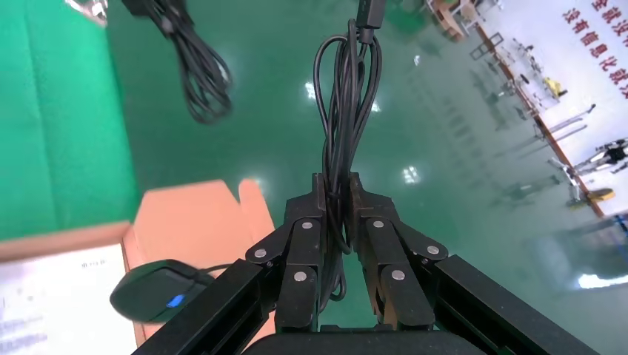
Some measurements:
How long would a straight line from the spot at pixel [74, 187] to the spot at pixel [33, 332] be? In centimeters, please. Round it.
19 cm
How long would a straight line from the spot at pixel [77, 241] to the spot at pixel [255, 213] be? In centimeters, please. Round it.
25 cm
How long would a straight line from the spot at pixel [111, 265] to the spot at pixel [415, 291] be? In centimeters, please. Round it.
48 cm
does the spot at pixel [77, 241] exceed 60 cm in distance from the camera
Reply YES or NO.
NO
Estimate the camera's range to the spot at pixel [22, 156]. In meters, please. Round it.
0.44 m
